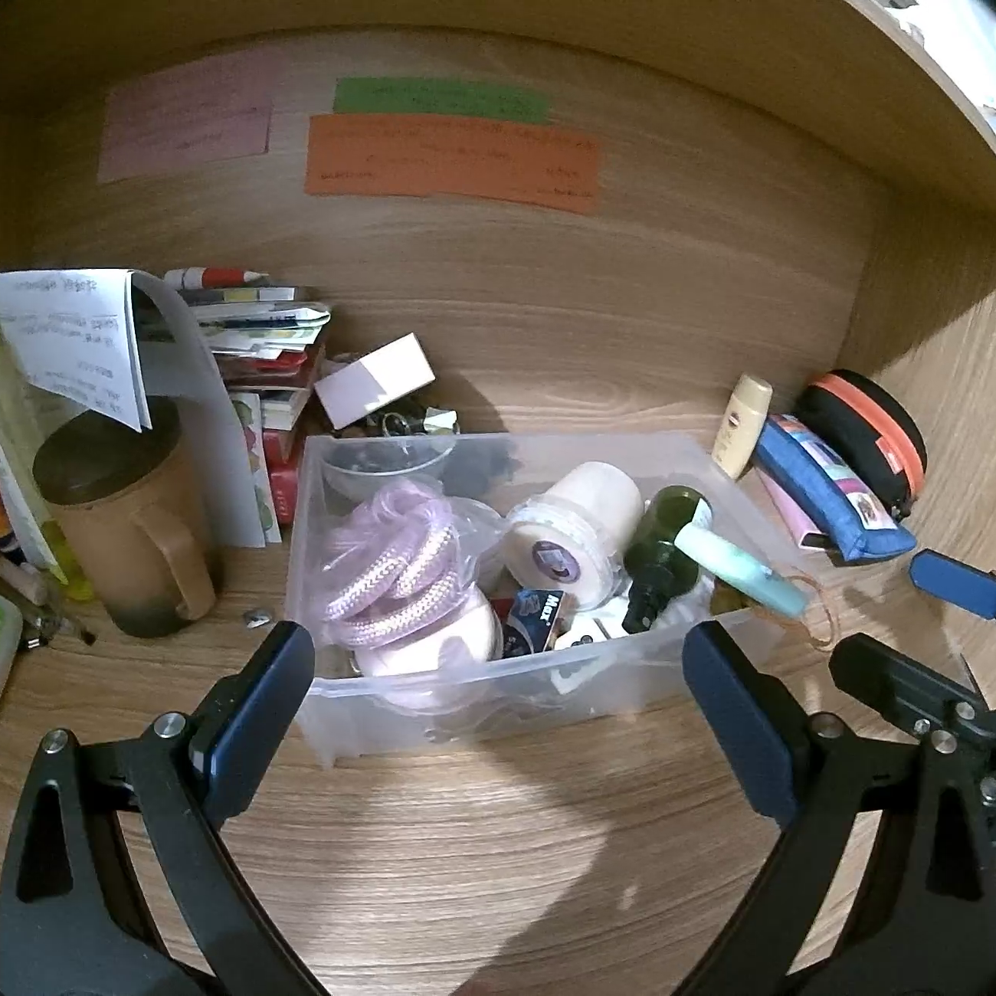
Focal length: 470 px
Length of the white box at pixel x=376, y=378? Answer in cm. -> 7.2 centimeters
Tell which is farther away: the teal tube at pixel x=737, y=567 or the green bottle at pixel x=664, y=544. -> the green bottle
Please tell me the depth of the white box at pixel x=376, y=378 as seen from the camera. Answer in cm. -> 27.9 centimeters
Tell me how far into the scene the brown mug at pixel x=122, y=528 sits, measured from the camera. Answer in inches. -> 6.5 inches
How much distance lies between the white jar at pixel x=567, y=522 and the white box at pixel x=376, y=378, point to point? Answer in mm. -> 149 millimeters
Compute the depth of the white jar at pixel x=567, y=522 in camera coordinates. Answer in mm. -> 219 millimeters
